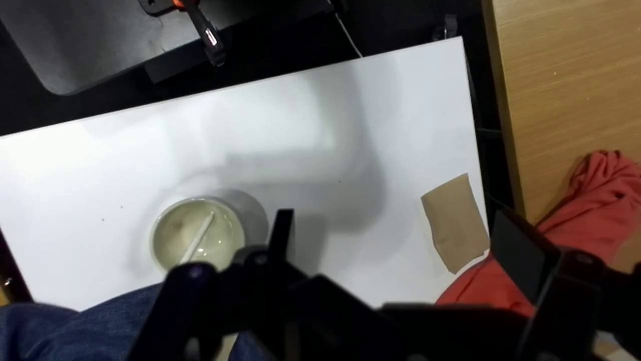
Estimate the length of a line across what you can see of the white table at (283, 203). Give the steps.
Physical size ~ 75.8 cm
Endpoints: (15, 259), (479, 163)
Apparent size = sqrt((479 - 15)**2 + (259 - 163)**2) = 474 px
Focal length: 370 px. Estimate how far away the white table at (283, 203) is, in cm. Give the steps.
Depth = focal length * physical size / apparent size = 370 * 75.8 / 474 = 59.2 cm
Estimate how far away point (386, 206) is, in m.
0.66
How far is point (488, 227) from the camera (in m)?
0.73
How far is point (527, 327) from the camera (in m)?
0.08
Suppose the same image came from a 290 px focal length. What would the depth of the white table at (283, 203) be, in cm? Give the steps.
Depth = focal length * physical size / apparent size = 290 * 75.8 / 474 = 46.4 cm
